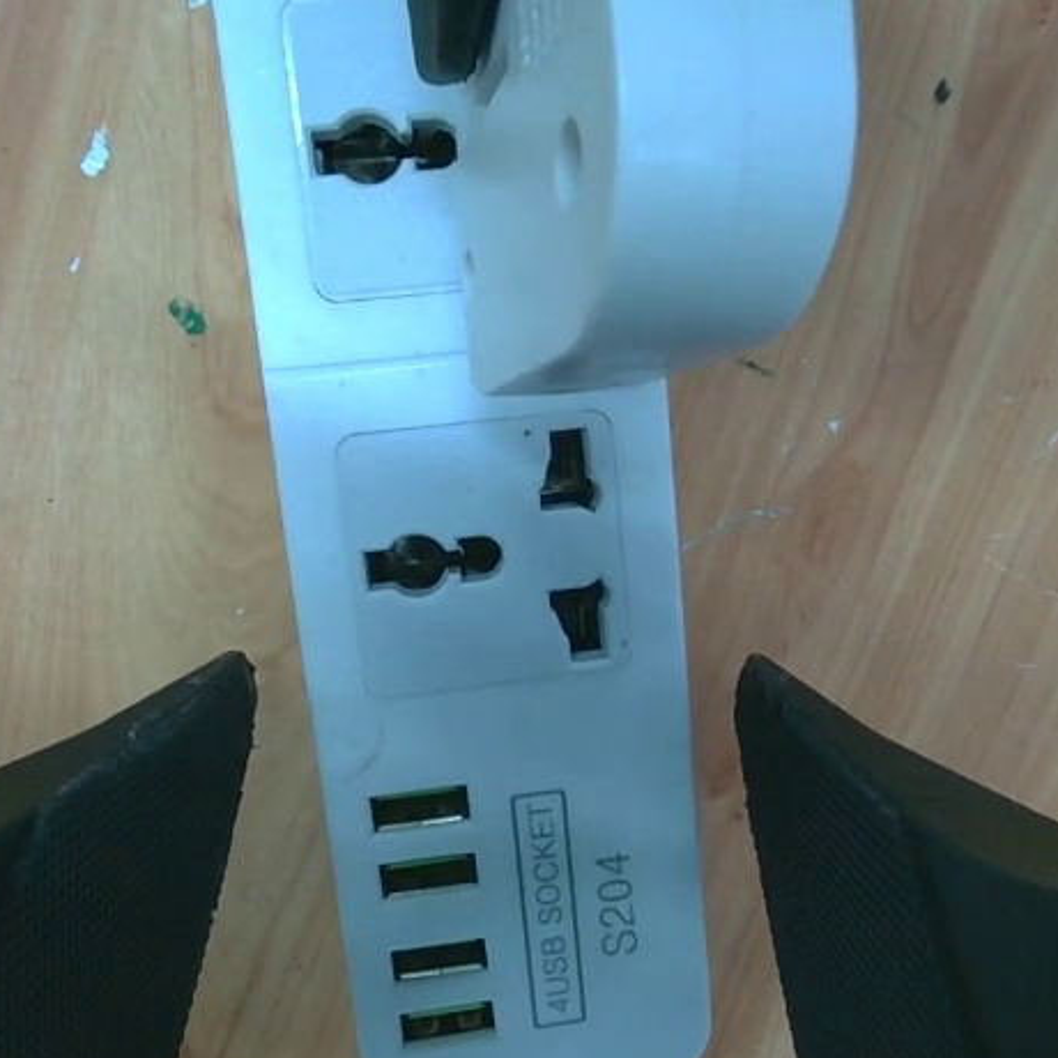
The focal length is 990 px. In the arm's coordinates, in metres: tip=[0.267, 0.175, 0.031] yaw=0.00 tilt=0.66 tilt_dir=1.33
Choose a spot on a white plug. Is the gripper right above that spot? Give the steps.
White plug: at (652, 173)
Going straight down, the gripper lands at: (492, 676)
Gap right in the picture ≈ 0.000 m
Gap up in the picture ≈ 0.061 m
Picture right, in the arm's axes = (cos(yaw), sin(yaw)) = (cos(0.00), sin(0.00)) = (1.000, 0.000)
Picture up, in the arm's axes = (-sin(yaw), cos(yaw)) = (0.000, 1.000)
Move = gap right · picture right + gap up · picture up = 0.000 · (1.000, 0.000) + 0.061 · (0.000, 1.000) = (0.000, 0.061) m
New position = tip + move = (0.267, 0.175) + (0.000, 0.061) = (0.267, 0.236) m
Length of the move = √(0.000² + 0.061²) = 0.061 m
Lined up (within 0.02 m)? 0.061 ≥ 0.02, so no
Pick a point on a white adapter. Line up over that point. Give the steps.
White adapter: at (477, 500)
Going straight down, the gripper lands at: (492, 676)
Gap right in the picture ≈ -0.004 m
Gap up in the picture ≈ 0.030 m
Picture right, in the arm's axes = (cos(yaw), sin(yaw)) = (cos(0.00), sin(0.00)) = (1.000, 0.000)
Picture up, in the arm's axes = (-sin(yaw), cos(yaw)) = (0.000, 1.000)
Move = gap right · picture right + gap up · picture up = -0.004 · (1.000, 0.000) + 0.030 · (0.000, 1.000) = (-0.004, 0.030) m
New position = tip + move = (0.267, 0.175) + (-0.004, 0.030) = (0.263, 0.205) m
Length of the move = √((-0.004)² + 0.030²) = 0.030 m
Lined up before the move (within 0.02 m)? 0.030 ≥ 0.02, so no
